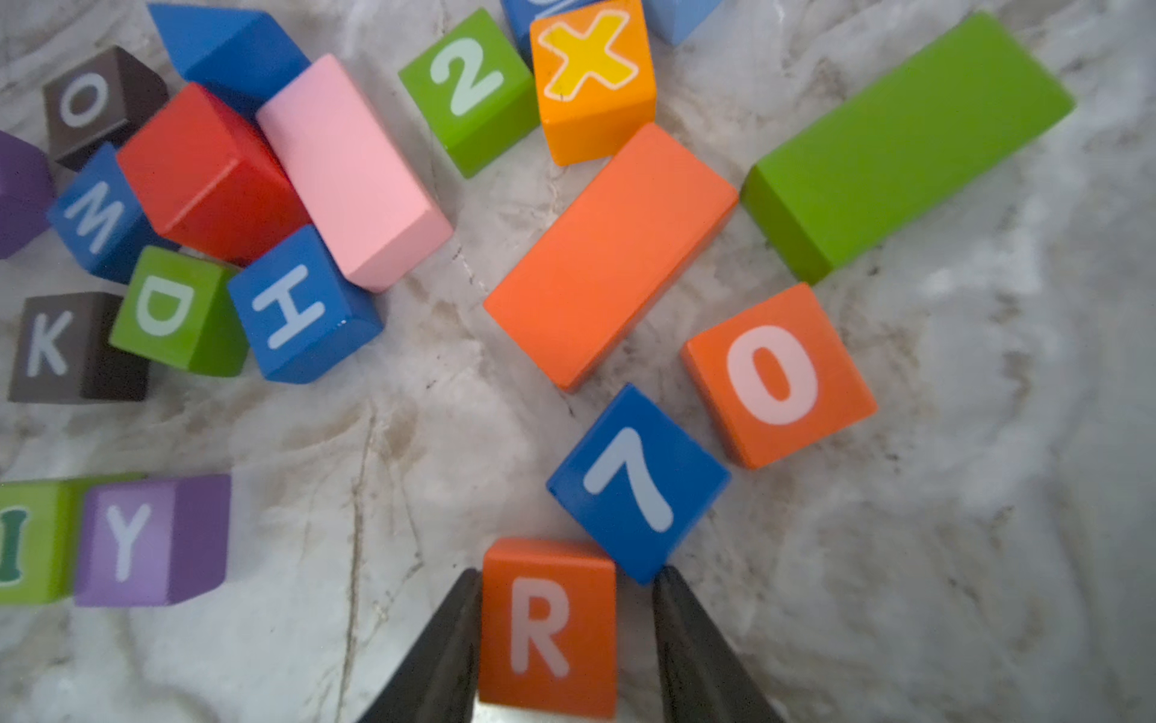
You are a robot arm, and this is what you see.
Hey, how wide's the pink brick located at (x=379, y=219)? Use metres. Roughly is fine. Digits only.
0.03

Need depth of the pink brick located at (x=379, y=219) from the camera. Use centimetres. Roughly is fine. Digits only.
11

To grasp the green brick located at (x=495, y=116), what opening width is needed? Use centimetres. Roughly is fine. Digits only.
3

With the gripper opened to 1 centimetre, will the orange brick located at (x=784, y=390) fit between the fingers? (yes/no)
no

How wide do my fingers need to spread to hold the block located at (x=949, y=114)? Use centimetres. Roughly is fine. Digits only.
3

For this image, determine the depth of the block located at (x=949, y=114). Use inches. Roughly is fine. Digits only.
3

